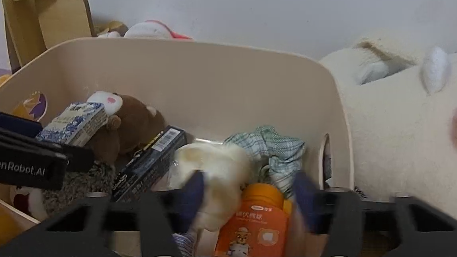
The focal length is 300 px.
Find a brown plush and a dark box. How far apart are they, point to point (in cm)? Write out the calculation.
Brown plush: pixel (134, 120), depth ~ 27.5 cm
Dark box: pixel (148, 162), depth ~ 26.8 cm
Gap in the image plane ~ 4.3 cm
Depth gap = 27.5 - 26.8 = 0.7 cm
Straight-line distance = sqrt(gap in the image plane**2 + depth gap**2) = sqrt(4.3**2 + 0.7**2) = 4.4 cm
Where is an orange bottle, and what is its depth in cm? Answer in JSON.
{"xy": [255, 228], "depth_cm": 20.5}
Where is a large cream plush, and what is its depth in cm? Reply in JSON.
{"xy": [454, 140], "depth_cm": 16.9}
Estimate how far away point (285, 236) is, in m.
0.203
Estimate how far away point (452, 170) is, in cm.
16.2
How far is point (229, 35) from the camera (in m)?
0.441
